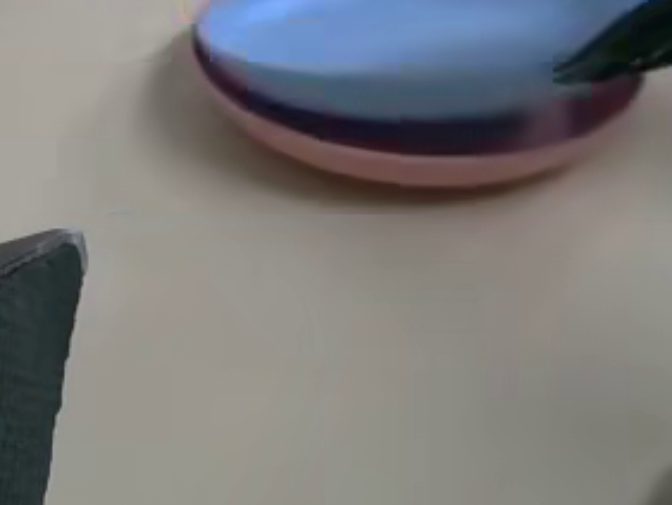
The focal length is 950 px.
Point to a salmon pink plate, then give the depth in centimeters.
(394, 144), 32.1 cm
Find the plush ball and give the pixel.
The camera can't see the plush ball from here.
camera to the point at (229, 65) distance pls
~34.6 cm
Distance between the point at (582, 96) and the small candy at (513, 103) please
I don't see the small candy anywhere in the frame.
